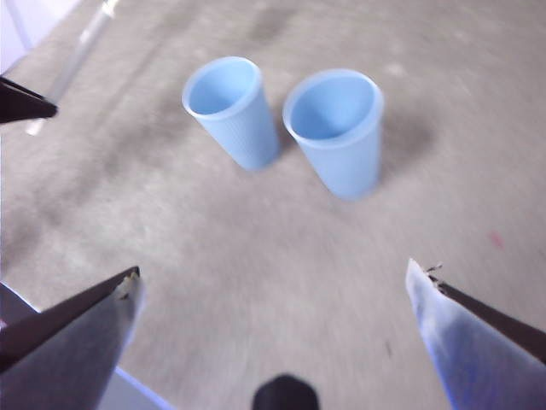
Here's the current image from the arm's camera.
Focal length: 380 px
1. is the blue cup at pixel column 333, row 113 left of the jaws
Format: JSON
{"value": false}
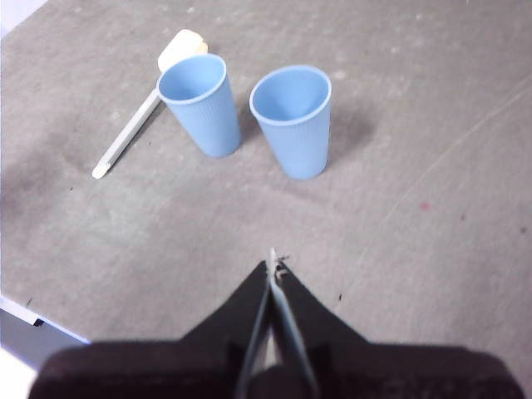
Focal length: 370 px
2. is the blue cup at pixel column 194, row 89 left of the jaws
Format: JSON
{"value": true}
